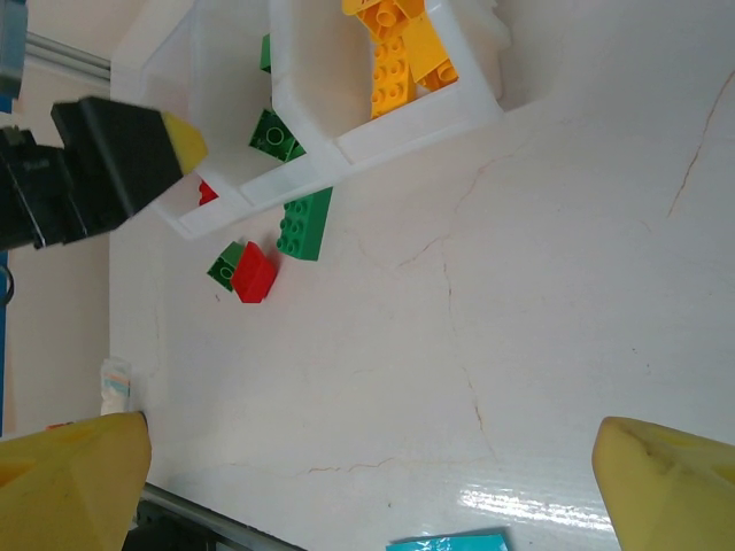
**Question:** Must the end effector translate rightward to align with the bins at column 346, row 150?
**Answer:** No

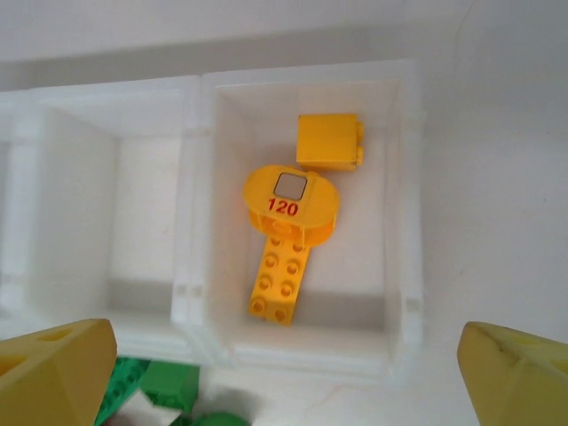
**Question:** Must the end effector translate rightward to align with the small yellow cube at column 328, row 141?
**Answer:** Yes

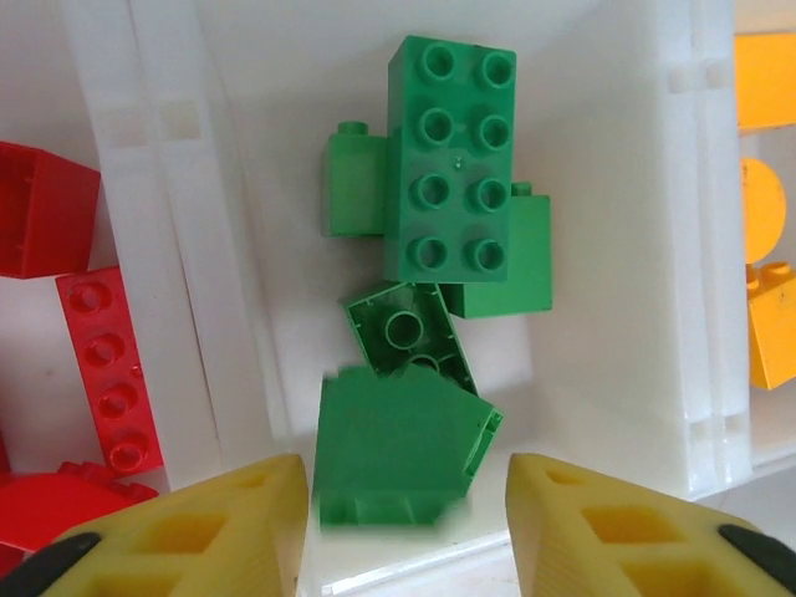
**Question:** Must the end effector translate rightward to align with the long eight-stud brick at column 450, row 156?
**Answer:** Yes

